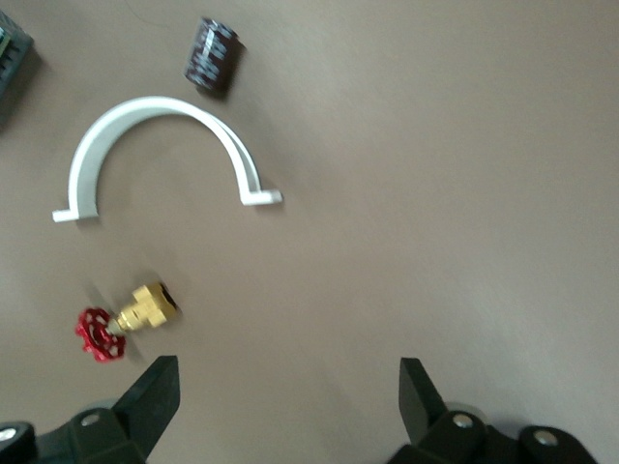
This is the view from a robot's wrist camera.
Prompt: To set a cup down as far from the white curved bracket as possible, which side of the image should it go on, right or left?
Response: right

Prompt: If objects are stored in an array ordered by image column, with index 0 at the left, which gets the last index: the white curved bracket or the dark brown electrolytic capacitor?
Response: the dark brown electrolytic capacitor

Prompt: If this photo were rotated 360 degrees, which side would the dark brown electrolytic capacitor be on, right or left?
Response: left

